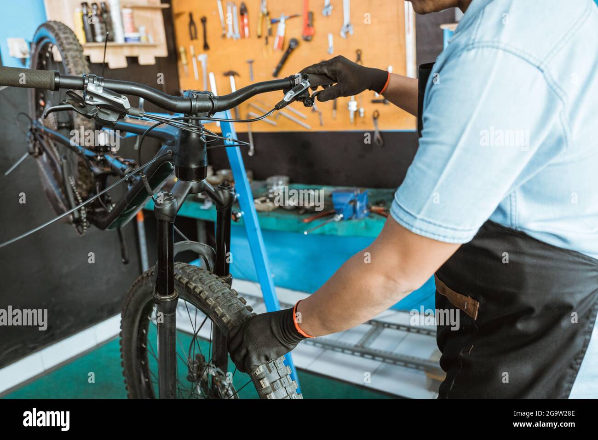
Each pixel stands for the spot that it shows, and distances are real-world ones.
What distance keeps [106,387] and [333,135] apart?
6.00 ft

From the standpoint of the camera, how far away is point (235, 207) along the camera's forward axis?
8.81ft

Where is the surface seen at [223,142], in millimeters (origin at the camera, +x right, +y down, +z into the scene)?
(-208, -213, 1348)

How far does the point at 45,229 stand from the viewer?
261 cm

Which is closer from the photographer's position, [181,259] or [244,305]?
[244,305]

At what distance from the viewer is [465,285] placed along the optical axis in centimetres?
91

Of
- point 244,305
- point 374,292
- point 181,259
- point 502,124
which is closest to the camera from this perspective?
point 502,124

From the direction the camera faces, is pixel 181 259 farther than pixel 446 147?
Yes

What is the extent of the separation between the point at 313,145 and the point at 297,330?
2.17 metres

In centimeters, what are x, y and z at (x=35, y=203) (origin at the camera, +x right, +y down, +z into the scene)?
(-137, -9, 254)

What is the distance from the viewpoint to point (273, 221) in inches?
101

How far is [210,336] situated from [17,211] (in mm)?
1626

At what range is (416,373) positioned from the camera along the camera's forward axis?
94.5 inches

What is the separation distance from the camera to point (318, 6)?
2670 mm

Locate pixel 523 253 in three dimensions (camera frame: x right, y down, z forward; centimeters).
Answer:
(38, 6, 82)

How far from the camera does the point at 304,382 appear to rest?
242cm

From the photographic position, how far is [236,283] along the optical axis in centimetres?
354

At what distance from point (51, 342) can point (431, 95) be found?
2.69 metres

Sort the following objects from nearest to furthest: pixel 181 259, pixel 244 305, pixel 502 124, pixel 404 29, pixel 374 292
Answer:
pixel 502 124 → pixel 374 292 → pixel 244 305 → pixel 404 29 → pixel 181 259

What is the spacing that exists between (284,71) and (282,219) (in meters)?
0.94

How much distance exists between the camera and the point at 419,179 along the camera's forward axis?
2.25 feet

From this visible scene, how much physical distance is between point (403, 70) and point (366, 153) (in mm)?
513

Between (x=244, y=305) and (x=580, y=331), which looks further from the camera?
(x=244, y=305)
